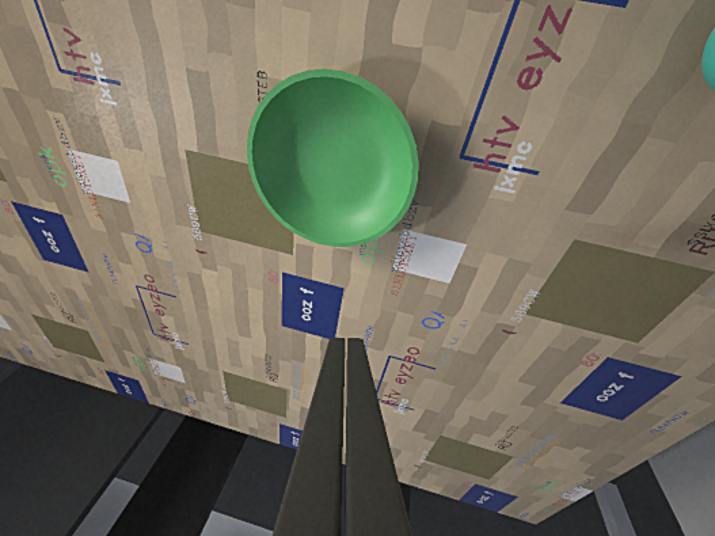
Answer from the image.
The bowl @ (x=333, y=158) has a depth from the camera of 7.0 in.
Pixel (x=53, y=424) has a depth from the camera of 42.0 in.
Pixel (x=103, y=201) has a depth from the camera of 9.3 in.
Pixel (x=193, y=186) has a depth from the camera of 8.4 in.
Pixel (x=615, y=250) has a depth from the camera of 7.2 in.
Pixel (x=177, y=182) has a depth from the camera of 8.4 in.
